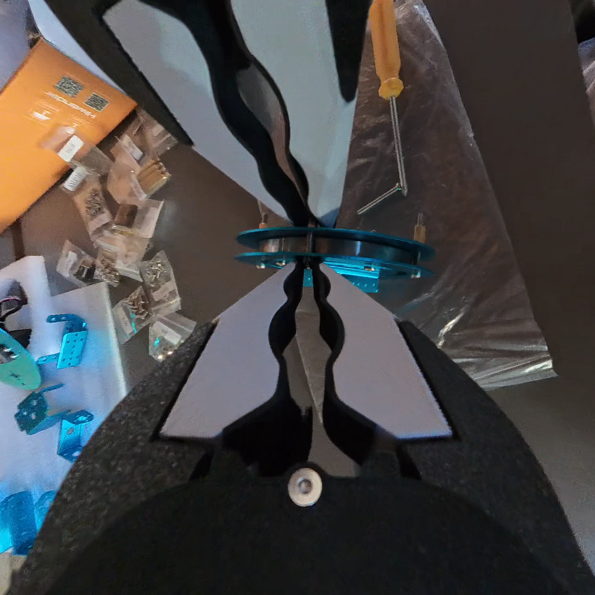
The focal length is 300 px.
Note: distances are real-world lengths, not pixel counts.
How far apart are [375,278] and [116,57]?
0.137 m

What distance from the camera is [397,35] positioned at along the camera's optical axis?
0.221 meters

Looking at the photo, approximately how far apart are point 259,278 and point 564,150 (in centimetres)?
24.0

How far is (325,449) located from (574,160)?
0.914 feet

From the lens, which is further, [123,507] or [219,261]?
[219,261]

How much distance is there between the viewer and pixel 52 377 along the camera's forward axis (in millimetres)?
377

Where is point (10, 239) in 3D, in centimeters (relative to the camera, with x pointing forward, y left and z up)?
(40.5, 36.7, 7.5)

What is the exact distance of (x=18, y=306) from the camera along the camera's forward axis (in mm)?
389

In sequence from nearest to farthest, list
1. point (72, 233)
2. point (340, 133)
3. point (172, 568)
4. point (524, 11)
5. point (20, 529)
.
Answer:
point (172, 568), point (340, 133), point (524, 11), point (72, 233), point (20, 529)

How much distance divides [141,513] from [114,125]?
1.260 ft

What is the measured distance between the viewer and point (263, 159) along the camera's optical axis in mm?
114

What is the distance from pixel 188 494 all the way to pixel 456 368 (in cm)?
6.7

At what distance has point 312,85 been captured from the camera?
86 millimetres

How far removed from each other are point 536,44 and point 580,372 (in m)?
0.220

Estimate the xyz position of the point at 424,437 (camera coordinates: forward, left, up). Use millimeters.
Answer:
(63, -27, -29)

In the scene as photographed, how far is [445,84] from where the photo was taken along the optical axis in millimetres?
212

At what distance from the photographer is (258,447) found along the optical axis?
74 millimetres

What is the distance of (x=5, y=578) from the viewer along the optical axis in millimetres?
439

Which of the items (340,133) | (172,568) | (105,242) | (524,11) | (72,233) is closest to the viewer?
(172,568)

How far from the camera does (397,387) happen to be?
7.3cm

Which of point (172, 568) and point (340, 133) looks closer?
point (172, 568)

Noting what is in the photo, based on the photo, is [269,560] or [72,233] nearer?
[269,560]

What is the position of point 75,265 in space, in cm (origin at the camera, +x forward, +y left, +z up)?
(35.7, 25.2, 3.7)
